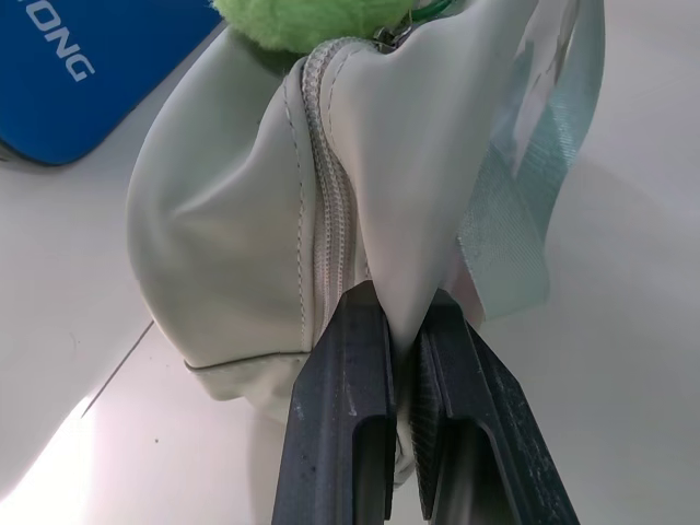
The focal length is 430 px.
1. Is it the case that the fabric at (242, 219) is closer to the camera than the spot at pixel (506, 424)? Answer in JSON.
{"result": false}
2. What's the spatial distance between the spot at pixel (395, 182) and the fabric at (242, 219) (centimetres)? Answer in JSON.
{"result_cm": 3.9}
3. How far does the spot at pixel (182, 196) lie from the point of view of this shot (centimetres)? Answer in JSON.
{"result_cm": 9.7}
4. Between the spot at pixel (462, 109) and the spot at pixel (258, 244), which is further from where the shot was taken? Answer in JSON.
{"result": "spot at pixel (258, 244)"}
